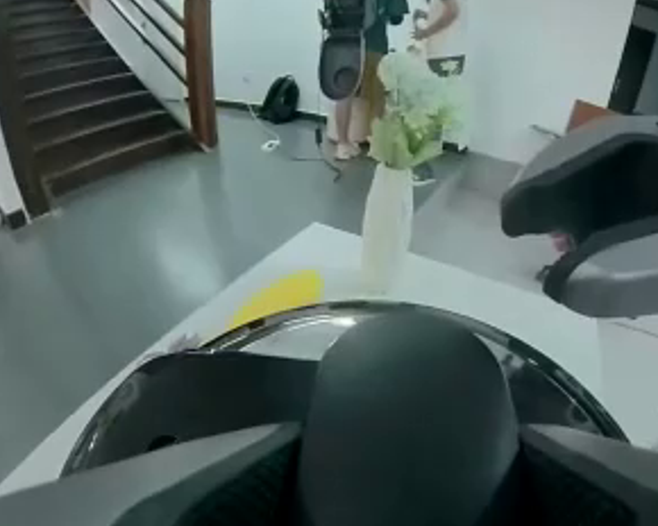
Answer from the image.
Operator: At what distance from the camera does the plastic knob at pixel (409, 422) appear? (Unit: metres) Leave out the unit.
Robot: 0.09
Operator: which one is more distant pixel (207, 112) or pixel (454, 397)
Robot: pixel (207, 112)
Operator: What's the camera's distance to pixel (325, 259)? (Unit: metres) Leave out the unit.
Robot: 0.64
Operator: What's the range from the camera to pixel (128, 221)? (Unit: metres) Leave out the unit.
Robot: 1.85
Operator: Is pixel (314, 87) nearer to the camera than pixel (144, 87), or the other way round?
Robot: pixel (144, 87)
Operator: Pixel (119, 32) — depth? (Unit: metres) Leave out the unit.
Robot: 2.78
